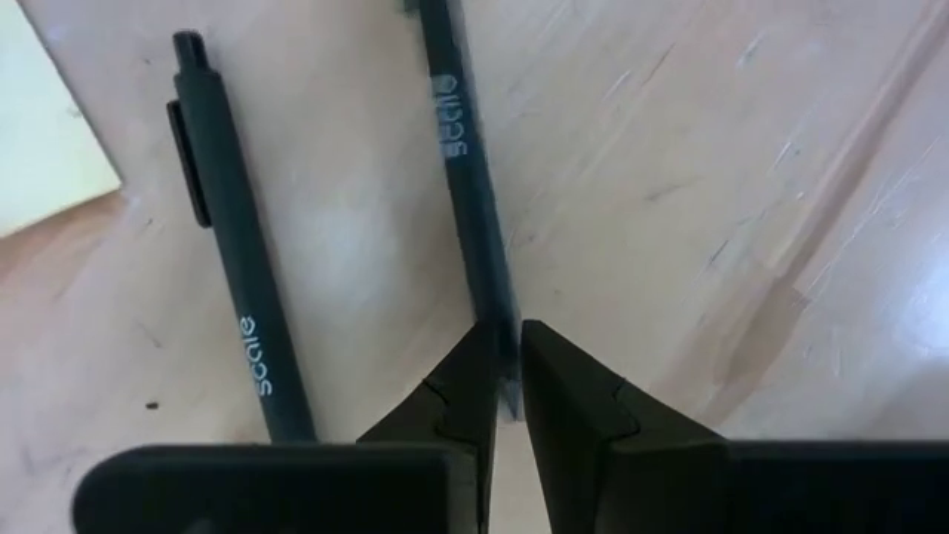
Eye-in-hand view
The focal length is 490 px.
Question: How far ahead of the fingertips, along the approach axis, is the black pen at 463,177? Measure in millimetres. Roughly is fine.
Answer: 16

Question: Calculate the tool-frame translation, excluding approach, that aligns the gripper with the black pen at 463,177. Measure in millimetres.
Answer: 12 left / 36 up

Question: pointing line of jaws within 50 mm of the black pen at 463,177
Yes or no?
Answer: yes

